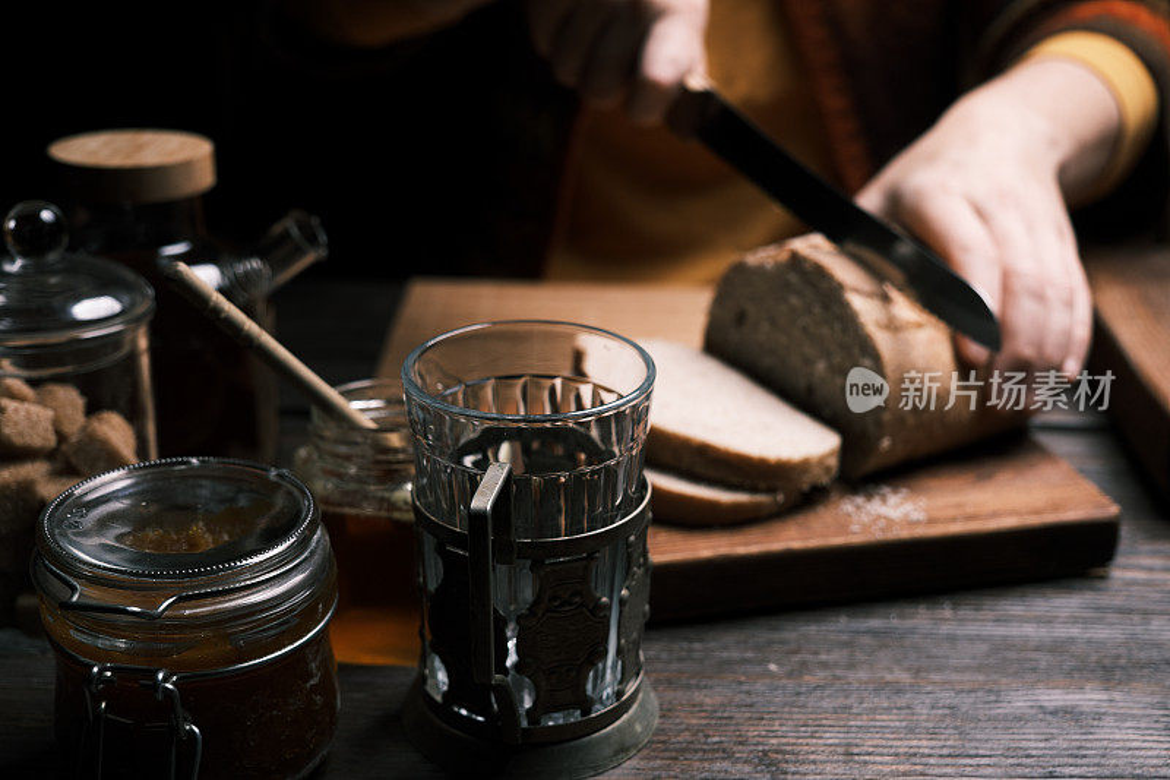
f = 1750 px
### Would the metal tea glass holder seen at (530, 549) make it through a 1.4 inches-wide passage?
No.

### Which object is physically larger, the jar with cork lid seen at (163, 231) or the jar lid seen at (177, 523)?
The jar with cork lid.

### What's the as-the-crow-flies distance from the jar lid seen at (177, 523) to the metal tea glass holder seen at (530, 549) in inches? A rough figure will do. Write numbers in words.
Five inches.

